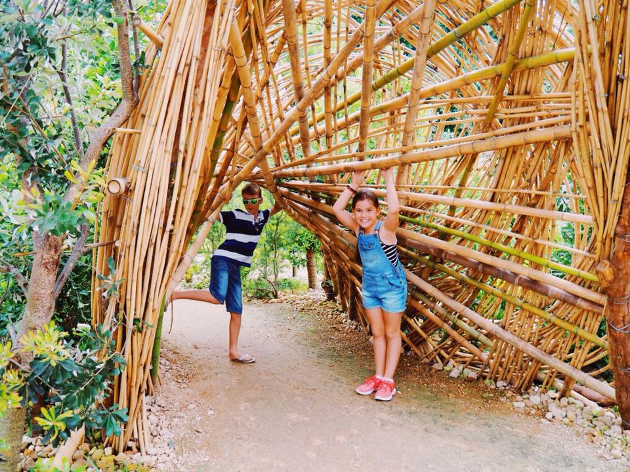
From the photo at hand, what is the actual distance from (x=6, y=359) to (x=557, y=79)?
279cm

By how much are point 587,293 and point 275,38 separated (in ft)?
7.88

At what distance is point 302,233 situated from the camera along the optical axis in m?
5.02

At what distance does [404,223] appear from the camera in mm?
2955

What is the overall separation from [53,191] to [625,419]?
2.62 metres

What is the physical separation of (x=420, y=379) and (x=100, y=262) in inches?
75.1

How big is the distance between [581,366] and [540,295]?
395mm

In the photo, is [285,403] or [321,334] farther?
[321,334]

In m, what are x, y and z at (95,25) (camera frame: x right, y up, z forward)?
(-0.64, 0.62, 1.37)

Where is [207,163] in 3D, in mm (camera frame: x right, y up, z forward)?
(-476, 320, 2051)

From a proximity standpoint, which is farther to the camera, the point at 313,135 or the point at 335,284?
the point at 335,284

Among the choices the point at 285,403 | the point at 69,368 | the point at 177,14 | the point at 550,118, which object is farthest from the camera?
the point at 285,403

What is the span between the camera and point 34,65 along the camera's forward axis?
4.35 feet

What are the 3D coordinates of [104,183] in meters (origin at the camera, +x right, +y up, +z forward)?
(-0.61, 0.15, 1.35)

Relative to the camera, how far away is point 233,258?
3041 mm

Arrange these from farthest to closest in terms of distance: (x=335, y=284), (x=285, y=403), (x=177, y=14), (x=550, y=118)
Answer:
(x=335, y=284) > (x=285, y=403) > (x=550, y=118) > (x=177, y=14)

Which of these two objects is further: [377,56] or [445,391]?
[377,56]

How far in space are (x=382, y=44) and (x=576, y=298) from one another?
1.50m

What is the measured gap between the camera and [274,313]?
14.8 ft

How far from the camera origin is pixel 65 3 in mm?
1481

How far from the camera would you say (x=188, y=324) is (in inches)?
150

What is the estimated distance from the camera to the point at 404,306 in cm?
257

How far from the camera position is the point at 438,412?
2391mm
